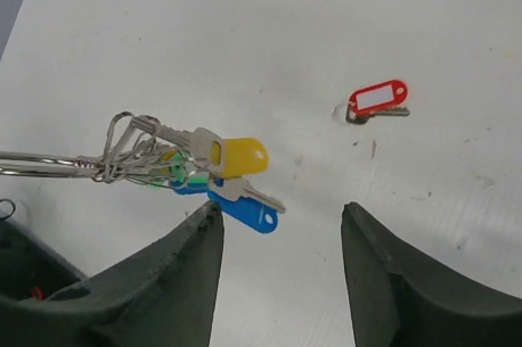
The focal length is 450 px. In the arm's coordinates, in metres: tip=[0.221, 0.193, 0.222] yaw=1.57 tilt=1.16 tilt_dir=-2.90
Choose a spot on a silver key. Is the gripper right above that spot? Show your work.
Silver key: at (237, 188)
Where the gripper would land: (422, 235)
Offset right in the picture ≈ -0.064 m
Offset up in the picture ≈ 0.021 m
Picture right, in the arm's axes = (cos(yaw), sin(yaw)) = (cos(1.57), sin(1.57)) = (0.001, 1.000)
Picture up, in the arm's axes = (-sin(yaw), cos(yaw)) = (-1.000, 0.001)
Move = offset right × picture right + offset up × picture up = -0.064 × (0.001, 1.000) + 0.021 × (-1.000, 0.001) = (-0.021, -0.064) m
Target = tip + move = (0.221, 0.193) + (-0.021, -0.064) = (0.200, 0.129) m
Length of the move = √((-0.021)² + (-0.064)²) = 0.067 m
Lined up (within 0.02 m)? 0.067 ≥ 0.02, so no
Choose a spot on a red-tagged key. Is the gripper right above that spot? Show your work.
Red-tagged key: at (388, 94)
Where the gripper would land: (422, 235)
Offset right in the picture ≈ -0.020 m
Offset up in the picture ≈ 0.113 m
Picture right, in the arm's axes = (cos(yaw), sin(yaw)) = (cos(1.57), sin(1.57)) = (0.001, 1.000)
Picture up, in the arm's axes = (-sin(yaw), cos(yaw)) = (-1.000, 0.001)
Move = offset right × picture right + offset up × picture up = -0.020 × (0.001, 1.000) + 0.113 × (-1.000, 0.001) = (-0.113, -0.020) m
Target = tip + move = (0.221, 0.193) + (-0.113, -0.020) = (0.108, 0.173) m
Length of the move = √((-0.113)² + (-0.020)²) = 0.115 m
Lined up (within 0.02 m)? 0.115 ≥ 0.02, so no
